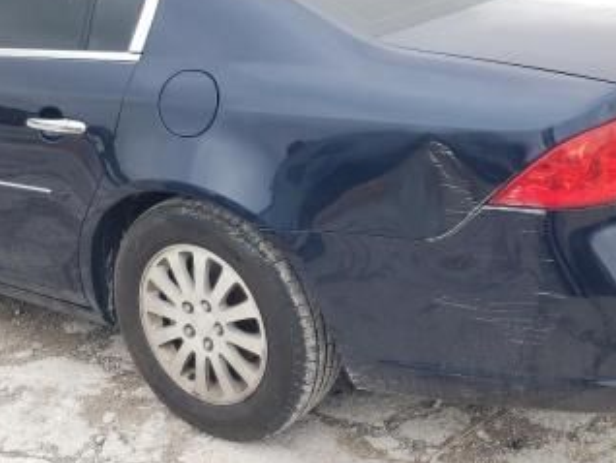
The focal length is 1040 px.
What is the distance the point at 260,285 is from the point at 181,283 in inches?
11.7

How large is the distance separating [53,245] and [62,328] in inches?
27.0

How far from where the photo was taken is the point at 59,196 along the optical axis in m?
3.04

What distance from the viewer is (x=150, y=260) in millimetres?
2892

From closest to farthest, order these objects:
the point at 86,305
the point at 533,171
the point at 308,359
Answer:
1. the point at 533,171
2. the point at 308,359
3. the point at 86,305

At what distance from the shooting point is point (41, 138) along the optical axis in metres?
3.02

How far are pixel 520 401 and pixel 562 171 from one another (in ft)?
1.92

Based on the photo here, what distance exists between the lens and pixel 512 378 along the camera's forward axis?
247 centimetres

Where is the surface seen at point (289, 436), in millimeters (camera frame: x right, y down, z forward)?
(-55, 592, 3025)

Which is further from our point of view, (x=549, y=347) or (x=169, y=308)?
(x=169, y=308)

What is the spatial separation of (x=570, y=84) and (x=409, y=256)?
1.73 feet

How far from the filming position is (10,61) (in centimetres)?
312

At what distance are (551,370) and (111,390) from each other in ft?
4.89

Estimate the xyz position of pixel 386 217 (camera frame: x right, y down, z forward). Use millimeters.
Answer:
(182, -33, 2454)

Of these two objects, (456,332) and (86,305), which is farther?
(86,305)

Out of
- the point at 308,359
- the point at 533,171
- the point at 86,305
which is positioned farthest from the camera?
the point at 86,305

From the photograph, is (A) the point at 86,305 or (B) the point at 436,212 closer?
(B) the point at 436,212

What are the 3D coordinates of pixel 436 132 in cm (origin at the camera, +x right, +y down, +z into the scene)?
(29, -22, 236)

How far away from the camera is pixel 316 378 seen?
275 cm

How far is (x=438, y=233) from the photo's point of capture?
7.86 ft

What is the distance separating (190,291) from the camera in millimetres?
2842

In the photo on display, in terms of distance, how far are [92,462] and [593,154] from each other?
1.62 meters

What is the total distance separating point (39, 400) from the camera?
3.27 metres
